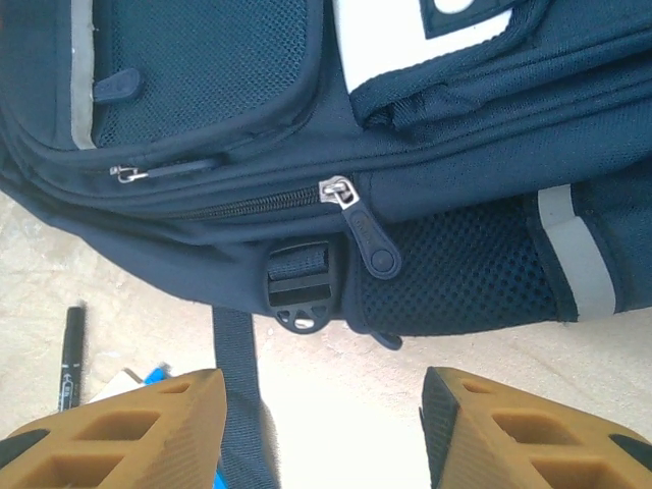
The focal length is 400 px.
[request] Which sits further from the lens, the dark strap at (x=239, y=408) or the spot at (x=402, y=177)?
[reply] The dark strap at (x=239, y=408)
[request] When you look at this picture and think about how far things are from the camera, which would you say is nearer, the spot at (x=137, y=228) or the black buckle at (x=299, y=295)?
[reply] The black buckle at (x=299, y=295)
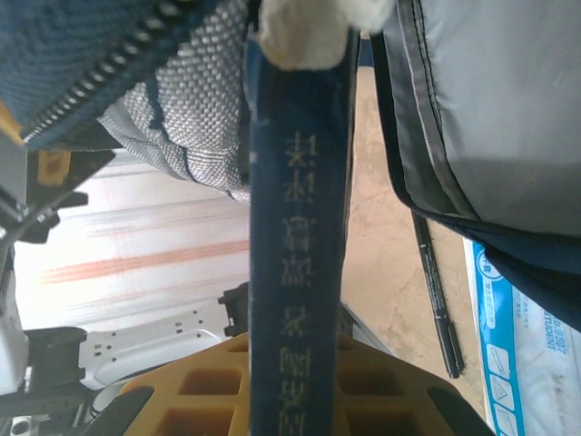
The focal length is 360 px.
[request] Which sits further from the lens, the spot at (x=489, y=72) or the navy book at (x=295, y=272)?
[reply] The spot at (x=489, y=72)
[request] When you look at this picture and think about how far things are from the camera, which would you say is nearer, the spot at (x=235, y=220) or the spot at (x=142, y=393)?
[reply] The spot at (x=142, y=393)
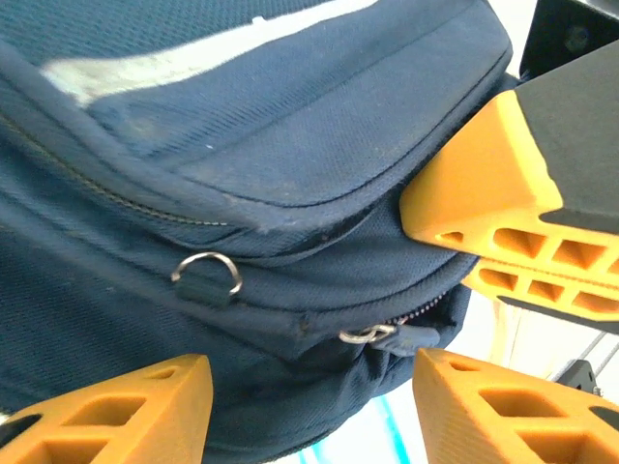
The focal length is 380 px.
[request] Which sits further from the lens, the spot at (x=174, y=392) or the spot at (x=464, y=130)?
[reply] The spot at (x=464, y=130)
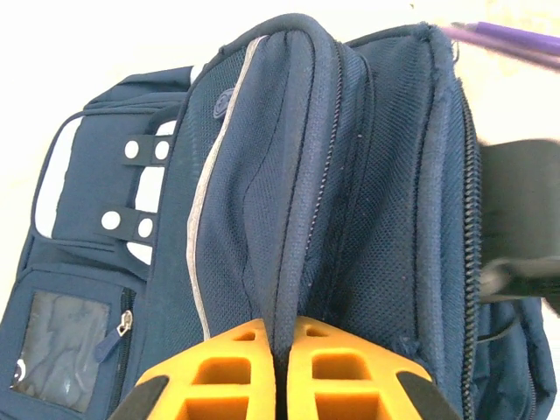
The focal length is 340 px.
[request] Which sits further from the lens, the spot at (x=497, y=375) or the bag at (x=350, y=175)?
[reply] The spot at (x=497, y=375)
